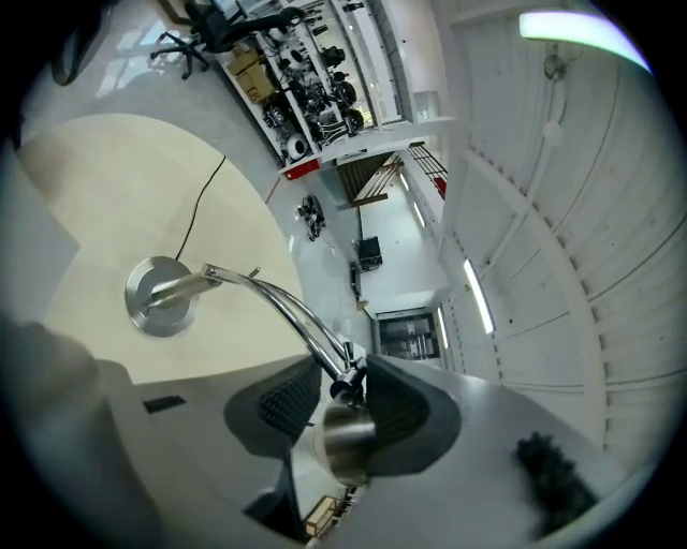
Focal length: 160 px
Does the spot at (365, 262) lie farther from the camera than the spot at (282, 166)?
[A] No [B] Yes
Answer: B
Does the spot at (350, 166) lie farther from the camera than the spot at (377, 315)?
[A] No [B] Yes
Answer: A
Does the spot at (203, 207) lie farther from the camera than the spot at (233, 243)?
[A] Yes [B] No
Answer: B
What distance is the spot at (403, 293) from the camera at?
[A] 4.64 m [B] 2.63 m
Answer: A
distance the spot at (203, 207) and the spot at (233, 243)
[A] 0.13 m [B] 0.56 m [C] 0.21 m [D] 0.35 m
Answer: A
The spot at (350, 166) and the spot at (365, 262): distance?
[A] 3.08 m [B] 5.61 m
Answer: A
